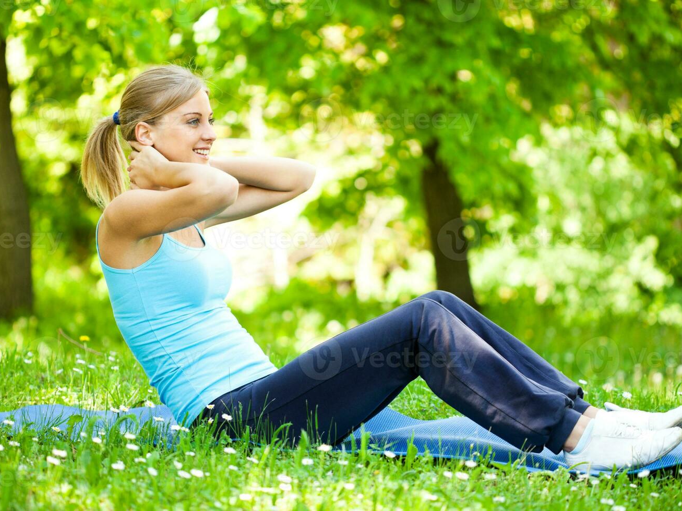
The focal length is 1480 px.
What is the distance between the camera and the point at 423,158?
1477 centimetres

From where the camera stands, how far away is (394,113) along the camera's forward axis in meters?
13.9

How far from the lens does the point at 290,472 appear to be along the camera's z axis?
475 cm

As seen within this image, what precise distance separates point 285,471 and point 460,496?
59cm

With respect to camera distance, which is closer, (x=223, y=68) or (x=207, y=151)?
(x=207, y=151)

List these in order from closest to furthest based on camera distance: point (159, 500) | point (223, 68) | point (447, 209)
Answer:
point (159, 500) → point (223, 68) → point (447, 209)

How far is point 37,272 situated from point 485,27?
10.5 meters

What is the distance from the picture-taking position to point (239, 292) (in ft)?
82.4

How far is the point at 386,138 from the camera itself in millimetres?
16402

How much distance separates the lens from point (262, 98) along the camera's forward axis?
1484cm

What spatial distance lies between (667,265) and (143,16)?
27.9 feet

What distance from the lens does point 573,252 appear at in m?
21.2

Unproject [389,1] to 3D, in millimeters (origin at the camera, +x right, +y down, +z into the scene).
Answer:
(423, -2214, 12942)

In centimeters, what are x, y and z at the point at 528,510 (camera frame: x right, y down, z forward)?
(56, 76, 442)

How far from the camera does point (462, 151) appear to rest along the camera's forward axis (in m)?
13.3

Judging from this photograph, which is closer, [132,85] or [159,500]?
[159,500]

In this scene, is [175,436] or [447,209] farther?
[447,209]

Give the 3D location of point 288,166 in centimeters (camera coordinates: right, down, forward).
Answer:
(-25, -43, 707)

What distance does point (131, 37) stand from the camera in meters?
10.5

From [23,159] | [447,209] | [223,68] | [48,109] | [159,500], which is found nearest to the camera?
[159,500]

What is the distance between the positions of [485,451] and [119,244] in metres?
1.52

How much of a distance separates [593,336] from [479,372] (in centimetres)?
1089

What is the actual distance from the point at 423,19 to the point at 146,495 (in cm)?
918
